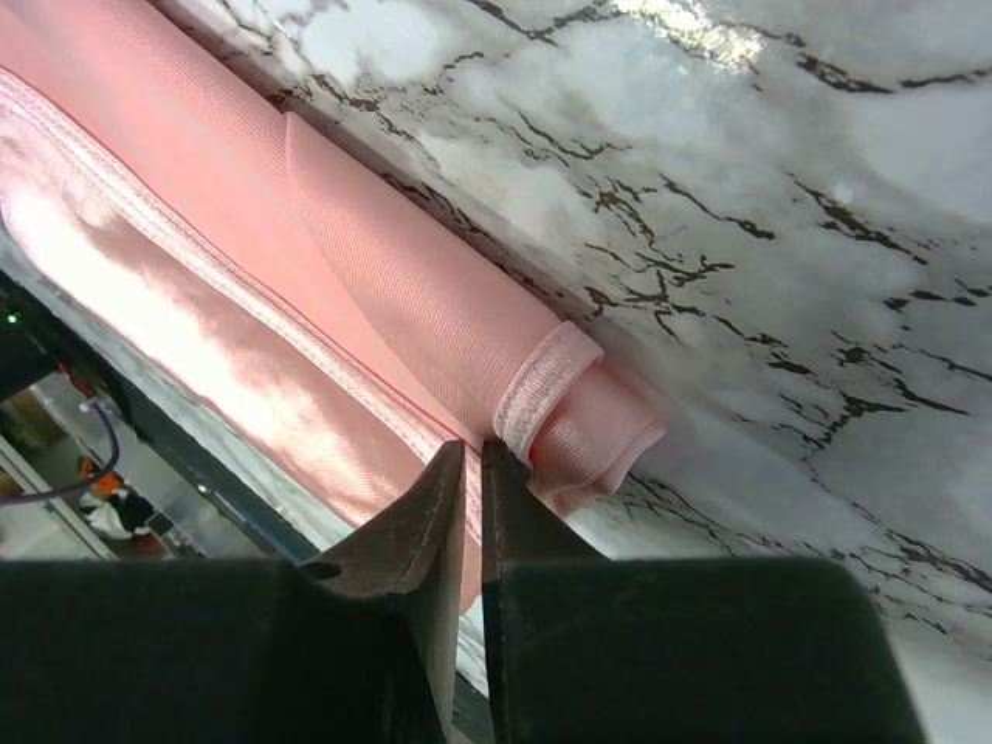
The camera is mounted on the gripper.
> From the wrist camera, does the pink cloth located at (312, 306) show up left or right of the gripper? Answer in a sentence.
For the pink cloth located at (312, 306), it's left.
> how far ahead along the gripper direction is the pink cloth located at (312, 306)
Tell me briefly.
Around 3.0 cm forward.
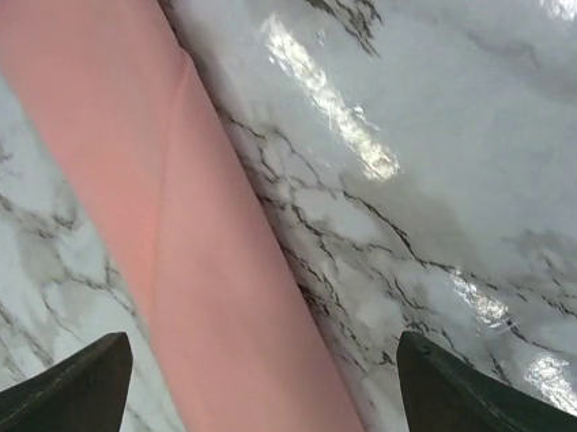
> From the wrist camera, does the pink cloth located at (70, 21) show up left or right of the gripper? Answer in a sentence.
For the pink cloth located at (70, 21), it's left.
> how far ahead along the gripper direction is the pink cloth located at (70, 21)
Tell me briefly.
Around 11.8 cm forward.
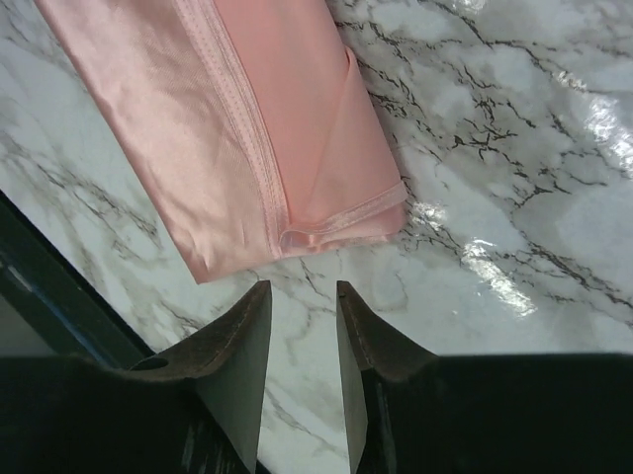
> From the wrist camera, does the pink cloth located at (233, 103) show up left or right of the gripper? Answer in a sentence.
For the pink cloth located at (233, 103), it's left.
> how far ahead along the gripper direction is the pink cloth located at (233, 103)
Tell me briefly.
Around 11.7 cm forward.
